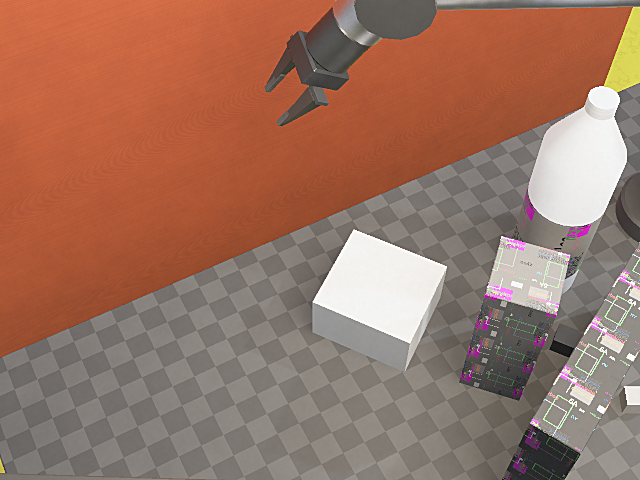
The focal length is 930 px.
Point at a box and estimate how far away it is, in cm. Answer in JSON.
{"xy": [378, 299], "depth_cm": 105.1}
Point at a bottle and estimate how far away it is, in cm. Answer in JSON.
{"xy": [574, 180], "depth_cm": 94.8}
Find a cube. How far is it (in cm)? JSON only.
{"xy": [564, 340], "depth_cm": 107.8}
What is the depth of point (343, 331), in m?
1.071
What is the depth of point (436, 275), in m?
1.069
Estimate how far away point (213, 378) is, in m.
1.075
